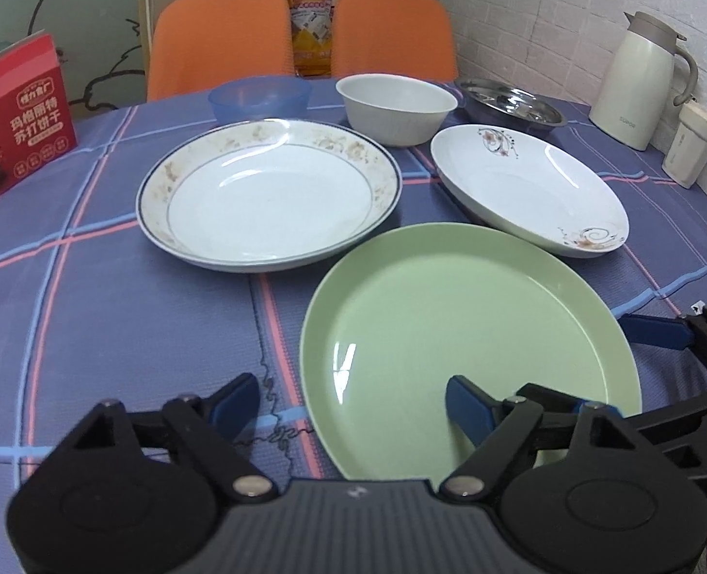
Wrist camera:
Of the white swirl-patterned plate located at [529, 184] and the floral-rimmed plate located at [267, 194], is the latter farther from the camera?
No
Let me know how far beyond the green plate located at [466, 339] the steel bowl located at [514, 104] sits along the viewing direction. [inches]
8.1
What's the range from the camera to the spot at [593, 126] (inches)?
19.4
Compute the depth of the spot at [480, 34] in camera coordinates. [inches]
35.0
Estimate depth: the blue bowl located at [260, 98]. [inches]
13.3
